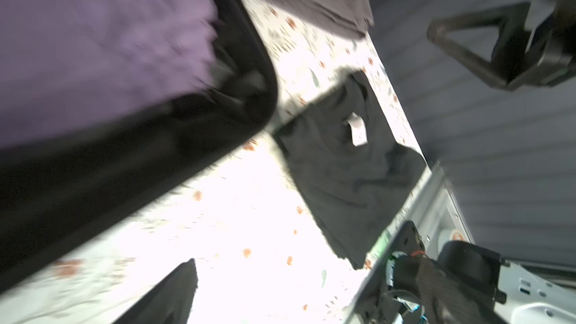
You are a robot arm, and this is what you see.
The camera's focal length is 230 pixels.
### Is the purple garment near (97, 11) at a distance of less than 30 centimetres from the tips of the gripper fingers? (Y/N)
Y

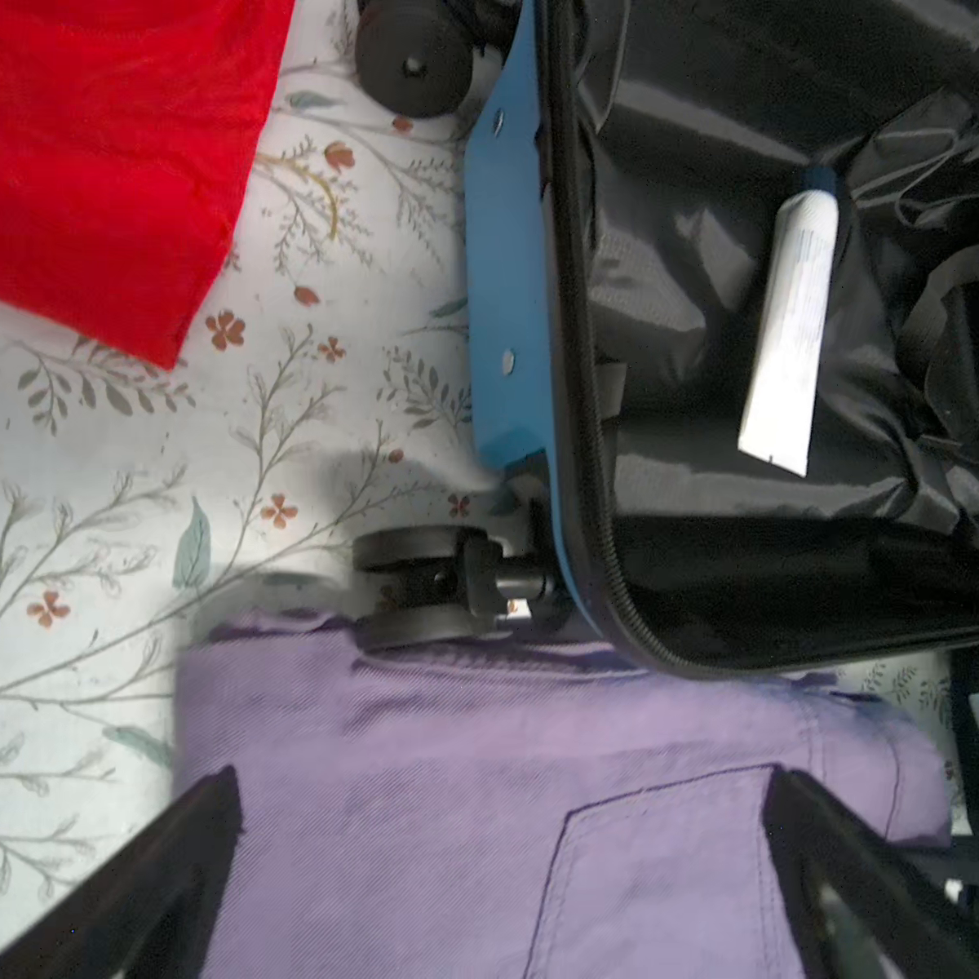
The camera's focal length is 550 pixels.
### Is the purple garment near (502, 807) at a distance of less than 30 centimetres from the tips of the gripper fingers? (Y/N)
Y

